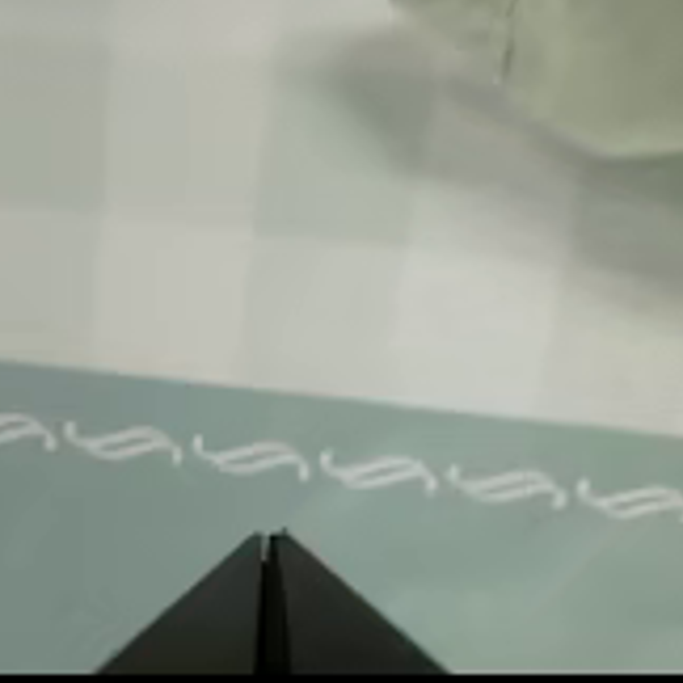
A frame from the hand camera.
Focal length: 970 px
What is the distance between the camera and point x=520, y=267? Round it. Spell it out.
Twenty-six centimetres.
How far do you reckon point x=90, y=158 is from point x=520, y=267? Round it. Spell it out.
Twelve centimetres.
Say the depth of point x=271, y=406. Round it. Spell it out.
Twenty-seven centimetres.
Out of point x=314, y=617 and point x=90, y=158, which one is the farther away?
Point x=90, y=158.
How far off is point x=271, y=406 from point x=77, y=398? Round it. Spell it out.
Five centimetres.
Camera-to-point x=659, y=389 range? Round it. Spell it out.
Twenty-seven centimetres.
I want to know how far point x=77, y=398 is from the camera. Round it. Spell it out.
Twenty-six centimetres.
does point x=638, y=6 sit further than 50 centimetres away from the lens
No.
